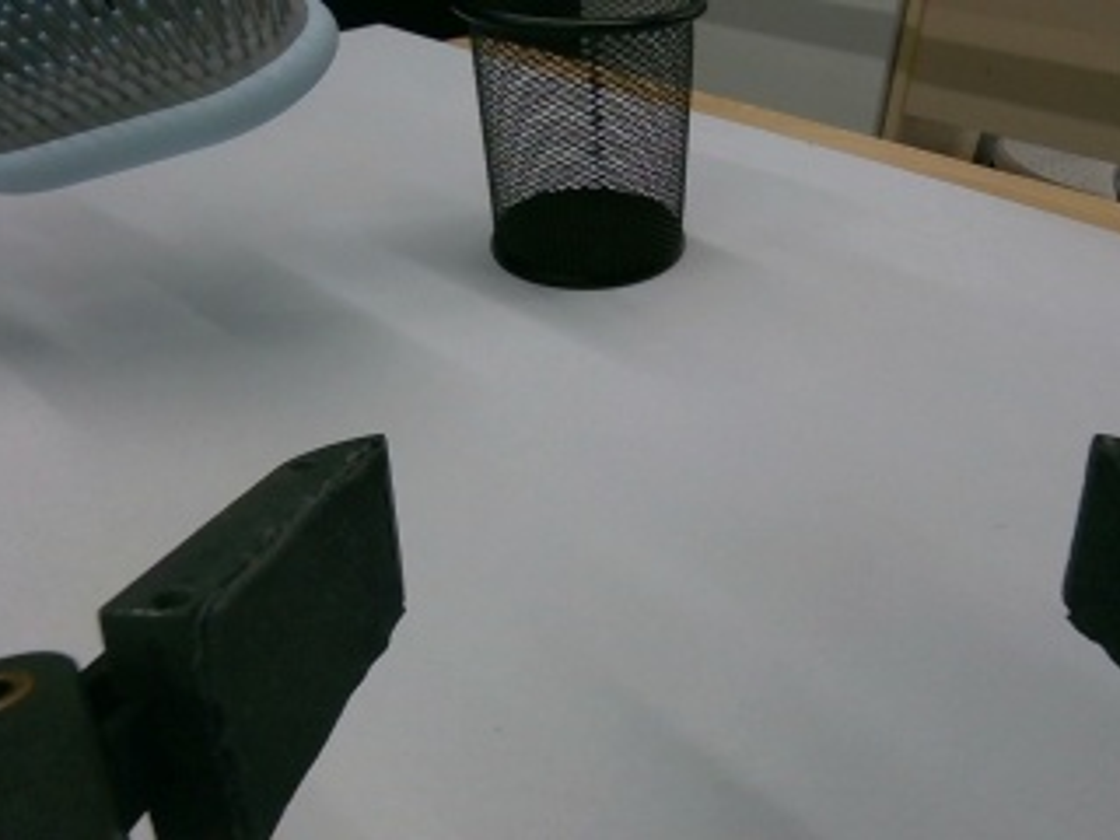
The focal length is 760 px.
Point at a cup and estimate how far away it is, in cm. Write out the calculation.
Position in the image: (593, 148)
Edge pixels: (484, 145), (687, 145)
Size in pixels = 687 − 484 = 203 px
Physical size ≈ 7.6 cm
Distance from the camera = focal length × physical size ÷ size in pixels = 760 × 7.6 ÷ 203 = 28.5 cm
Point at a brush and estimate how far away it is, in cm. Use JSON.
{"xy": [103, 78], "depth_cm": 21.6}
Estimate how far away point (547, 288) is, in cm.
30.0
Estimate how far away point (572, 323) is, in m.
0.281
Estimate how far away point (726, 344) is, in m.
0.272
